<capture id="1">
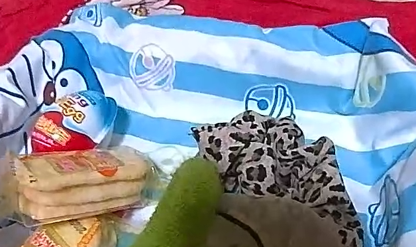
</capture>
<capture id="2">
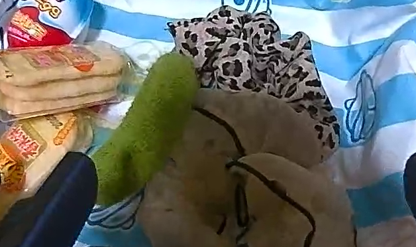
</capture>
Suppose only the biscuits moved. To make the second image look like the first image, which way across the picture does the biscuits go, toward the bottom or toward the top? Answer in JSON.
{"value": "toward the bottom"}

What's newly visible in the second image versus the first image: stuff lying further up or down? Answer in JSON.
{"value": "down"}

